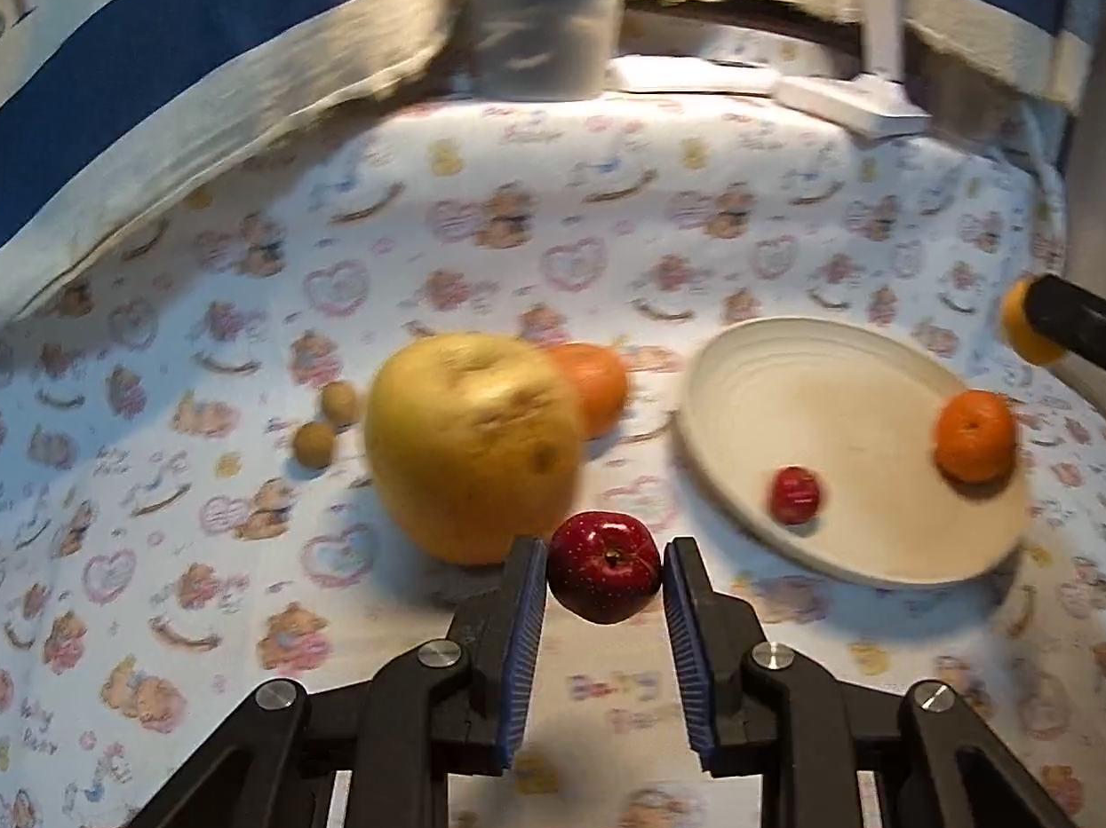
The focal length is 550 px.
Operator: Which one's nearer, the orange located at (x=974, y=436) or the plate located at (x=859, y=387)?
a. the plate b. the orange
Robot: b.
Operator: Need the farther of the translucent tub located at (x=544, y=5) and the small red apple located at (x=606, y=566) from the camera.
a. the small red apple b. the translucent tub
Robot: b.
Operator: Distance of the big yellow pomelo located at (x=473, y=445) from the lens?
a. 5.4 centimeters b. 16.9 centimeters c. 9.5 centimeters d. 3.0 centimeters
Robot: b.
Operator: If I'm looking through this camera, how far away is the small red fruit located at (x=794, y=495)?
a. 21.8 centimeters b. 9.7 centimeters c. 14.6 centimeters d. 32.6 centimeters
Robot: a.
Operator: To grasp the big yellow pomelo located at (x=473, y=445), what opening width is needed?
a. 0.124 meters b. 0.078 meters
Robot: b.
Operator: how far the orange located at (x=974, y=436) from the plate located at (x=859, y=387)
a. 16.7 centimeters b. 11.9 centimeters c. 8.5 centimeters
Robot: c.
